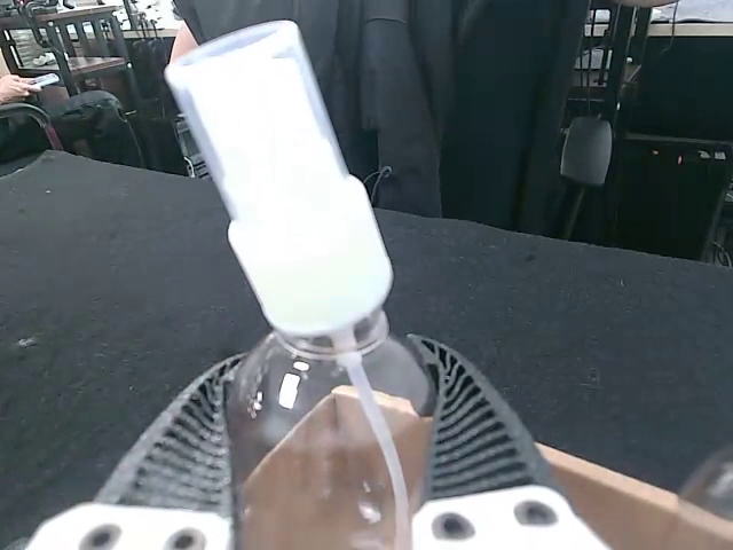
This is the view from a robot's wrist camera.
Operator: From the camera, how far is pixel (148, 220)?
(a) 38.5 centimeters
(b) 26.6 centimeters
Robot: a
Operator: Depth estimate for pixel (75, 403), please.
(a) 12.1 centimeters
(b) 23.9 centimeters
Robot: b
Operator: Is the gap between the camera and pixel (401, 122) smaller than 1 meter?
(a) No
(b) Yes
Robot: b
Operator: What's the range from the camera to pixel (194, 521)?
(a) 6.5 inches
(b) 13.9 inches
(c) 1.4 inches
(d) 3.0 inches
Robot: d
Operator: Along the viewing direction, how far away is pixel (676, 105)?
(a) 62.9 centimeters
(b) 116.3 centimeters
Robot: b
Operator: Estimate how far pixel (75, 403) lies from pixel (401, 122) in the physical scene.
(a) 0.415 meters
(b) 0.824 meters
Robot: a
